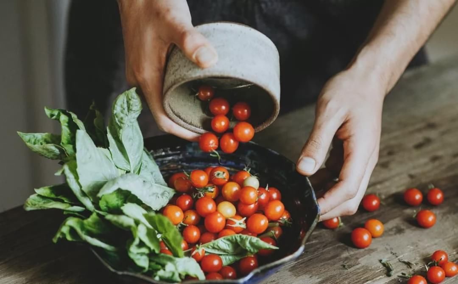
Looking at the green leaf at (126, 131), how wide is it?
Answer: Around 0.037 m.
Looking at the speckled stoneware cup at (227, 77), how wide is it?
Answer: Around 0.125 m.
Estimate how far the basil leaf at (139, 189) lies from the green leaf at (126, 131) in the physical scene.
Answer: Around 0.077 m.
